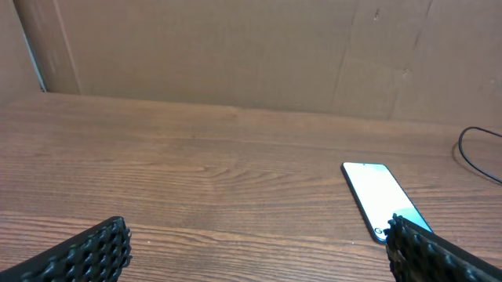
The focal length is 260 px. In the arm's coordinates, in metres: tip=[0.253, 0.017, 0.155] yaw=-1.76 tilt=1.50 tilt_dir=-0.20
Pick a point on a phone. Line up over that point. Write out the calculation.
Phone: pixel (380, 197)
Where the gripper would land: below the image
Offset right in the image ~ 0.196 m
Offset up in the image ~ 0.205 m
Image right, in the arm's axes = (cos(yaw), sin(yaw)) = (cos(-1.76), sin(-1.76)) = (-0.188, -0.982)
Image up, in the arm's axes = (-sin(yaw), cos(yaw)) = (0.982, -0.188)
Move = offset right * image right + offset up * image up = 0.196 * (-0.188, -0.982) + 0.205 * (0.982, -0.188) = (0.164, -0.231) m
Target = tip + move = (0.253, 0.017) + (0.164, -0.231) = (0.417, -0.214) m
Distance to move = sqrt(0.164**2 + (-0.231)**2) = 0.283 m
Already lined up (within 0.02 m)? 0.283 >= 0.02, so no
